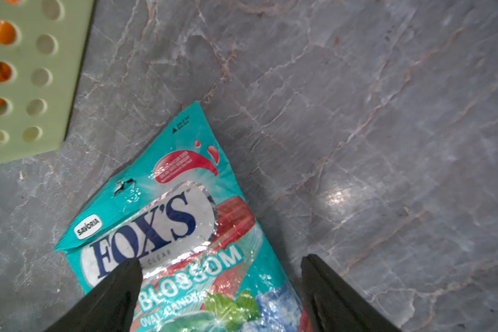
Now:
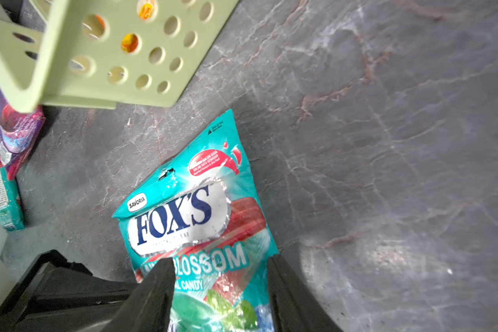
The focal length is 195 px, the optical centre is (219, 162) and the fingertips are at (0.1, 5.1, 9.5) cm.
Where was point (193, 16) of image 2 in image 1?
[30, 54]
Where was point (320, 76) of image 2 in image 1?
[189, 83]
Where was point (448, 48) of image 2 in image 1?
[275, 38]
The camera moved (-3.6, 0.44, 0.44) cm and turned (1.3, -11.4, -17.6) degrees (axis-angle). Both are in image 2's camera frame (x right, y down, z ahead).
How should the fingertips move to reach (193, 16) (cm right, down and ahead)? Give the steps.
Match in image 1: (30, 54)
Lens distortion: small
Without the rotation = (30, 54) rotated by (-1.3, 11.4, 17.6) degrees = (128, 34)
Parallax in x = 128 − 193 = -65 px
Pixels from centre = 128 − 219 = -91 px
Depth = (focal length × move right − pixels from centre × move ahead) ÷ parallax = (195 × (-3.6) − (-91) × 0.44) ÷ (-65) = (-702 − (-40.04)) ÷ (-65) = -661.96 ÷ (-65) = 10.2 cm
Right of the camera ≈ -1.4 cm
Down from the camera ≈ -7.1 cm
Offset = (right, down, depth) − fingertips = (-1.4, -7.1, 10.2) − (0.1, 5.1, 9.5) = (-1.5, -12.2, 0.7) cm
Is that point where the fingertips would close? no
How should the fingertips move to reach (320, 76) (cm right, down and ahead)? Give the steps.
Match in image 1: (189, 83)
Lens distortion: small
Without the rotation = (189, 83) rotated by (-1.3, 11.4, 17.6) degrees = (252, 89)
Parallax in x = 252 − 320 = -68 px
Pixels from centre = 252 − 219 = 33 px
Depth = (focal length × move right − pixels from centre × move ahead) ÷ parallax = (195 × (-3.6) − 33 × 0.44) ÷ (-68) = (-702 − 14.52) ÷ (-68) = -716.52 ÷ (-68) = 10.5 cm
Right of the camera ≈ 5.4 cm
Down from the camera ≈ -4.3 cm
Offset = (right, down, depth) − fingertips = (5.4, -4.3, 10.5) − (0.1, 5.1, 9.5) = (5.3, -9.4, 1.0) cm
Is that point where the fingertips would close? no
